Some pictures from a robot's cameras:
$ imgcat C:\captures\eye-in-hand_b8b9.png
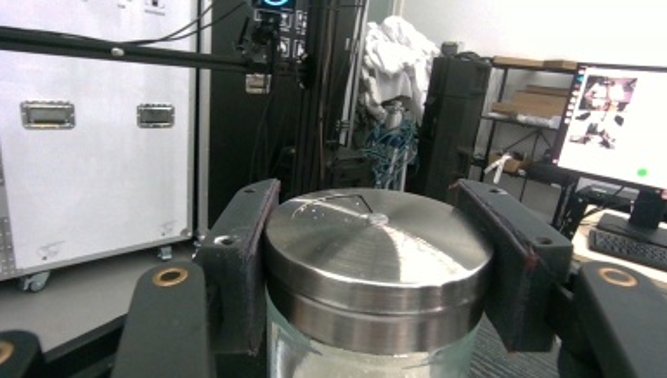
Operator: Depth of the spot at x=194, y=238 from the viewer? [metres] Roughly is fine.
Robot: 2.0
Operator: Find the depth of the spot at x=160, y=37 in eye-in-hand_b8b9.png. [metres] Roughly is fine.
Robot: 1.6
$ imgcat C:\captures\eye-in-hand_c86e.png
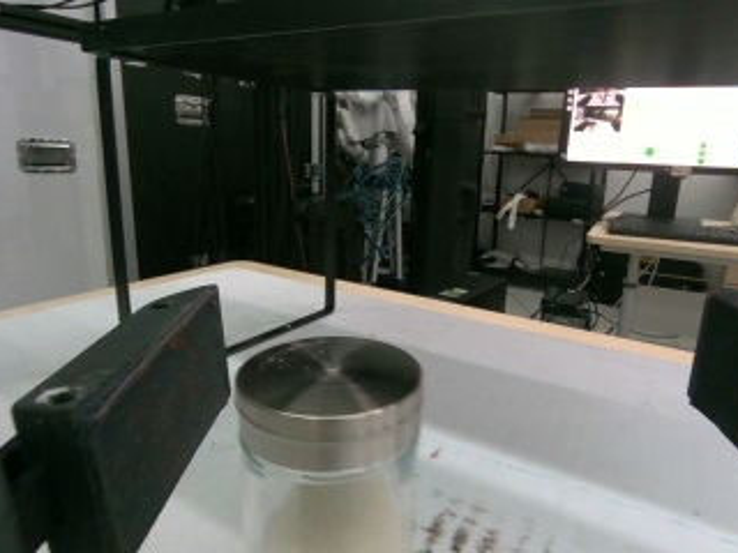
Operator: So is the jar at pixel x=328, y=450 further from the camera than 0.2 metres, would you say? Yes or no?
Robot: no
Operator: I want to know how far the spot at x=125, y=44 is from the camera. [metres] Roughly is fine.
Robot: 0.3
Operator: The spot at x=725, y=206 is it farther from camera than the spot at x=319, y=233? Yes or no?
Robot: yes
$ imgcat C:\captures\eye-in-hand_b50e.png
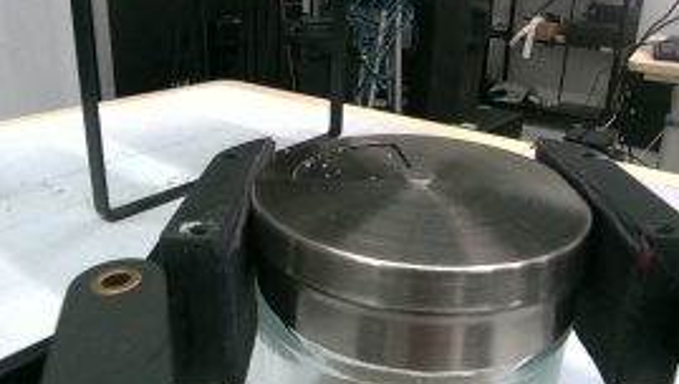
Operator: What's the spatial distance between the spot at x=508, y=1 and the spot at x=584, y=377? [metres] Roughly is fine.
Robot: 3.2
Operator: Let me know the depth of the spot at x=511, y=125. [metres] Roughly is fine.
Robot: 1.7
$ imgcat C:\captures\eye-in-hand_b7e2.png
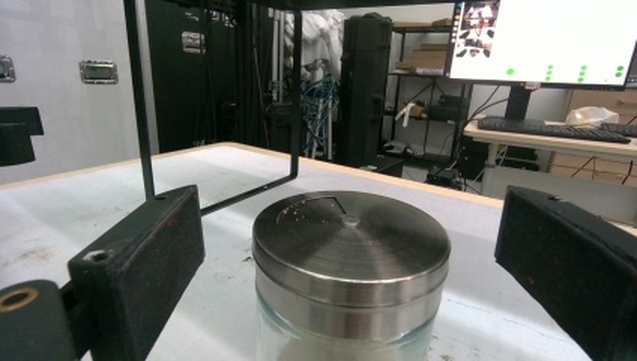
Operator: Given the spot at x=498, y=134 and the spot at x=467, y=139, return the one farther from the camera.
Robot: spot at x=467, y=139
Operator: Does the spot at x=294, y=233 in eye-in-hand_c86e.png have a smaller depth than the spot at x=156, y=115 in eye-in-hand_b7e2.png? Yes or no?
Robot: yes
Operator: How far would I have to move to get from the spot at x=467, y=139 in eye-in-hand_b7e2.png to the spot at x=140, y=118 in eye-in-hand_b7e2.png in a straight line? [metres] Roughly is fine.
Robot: 2.6
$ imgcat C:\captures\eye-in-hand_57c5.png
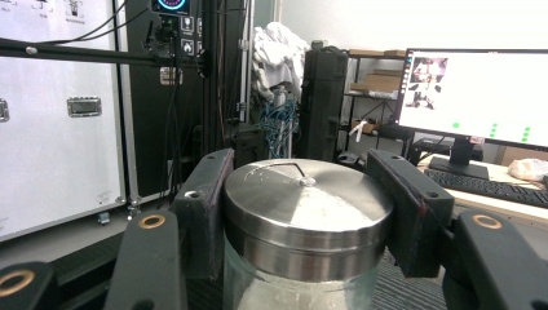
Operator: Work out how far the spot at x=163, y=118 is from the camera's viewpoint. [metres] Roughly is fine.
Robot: 1.8
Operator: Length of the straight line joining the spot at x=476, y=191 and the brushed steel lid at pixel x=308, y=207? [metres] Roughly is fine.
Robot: 1.2
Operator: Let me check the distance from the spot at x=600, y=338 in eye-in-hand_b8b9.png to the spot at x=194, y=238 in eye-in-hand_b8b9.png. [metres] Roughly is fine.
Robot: 2.1
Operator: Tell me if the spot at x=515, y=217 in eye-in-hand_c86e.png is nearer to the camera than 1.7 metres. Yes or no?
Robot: no
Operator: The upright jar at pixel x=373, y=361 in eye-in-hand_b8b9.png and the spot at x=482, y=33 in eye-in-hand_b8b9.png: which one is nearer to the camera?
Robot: upright jar at pixel x=373, y=361 in eye-in-hand_b8b9.png
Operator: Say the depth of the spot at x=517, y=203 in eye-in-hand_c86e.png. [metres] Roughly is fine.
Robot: 2.9
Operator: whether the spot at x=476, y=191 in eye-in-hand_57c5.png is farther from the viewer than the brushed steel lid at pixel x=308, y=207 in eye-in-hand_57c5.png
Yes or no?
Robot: yes
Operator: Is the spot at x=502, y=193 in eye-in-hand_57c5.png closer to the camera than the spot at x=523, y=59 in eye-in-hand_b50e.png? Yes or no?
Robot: yes
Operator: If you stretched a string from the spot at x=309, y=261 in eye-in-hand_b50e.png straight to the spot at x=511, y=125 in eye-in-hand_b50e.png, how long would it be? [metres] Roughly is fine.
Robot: 1.7
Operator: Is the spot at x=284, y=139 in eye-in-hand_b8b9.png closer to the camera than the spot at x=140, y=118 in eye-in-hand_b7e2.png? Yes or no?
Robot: no
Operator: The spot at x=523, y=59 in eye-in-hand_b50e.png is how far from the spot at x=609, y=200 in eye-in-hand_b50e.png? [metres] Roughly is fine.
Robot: 3.2
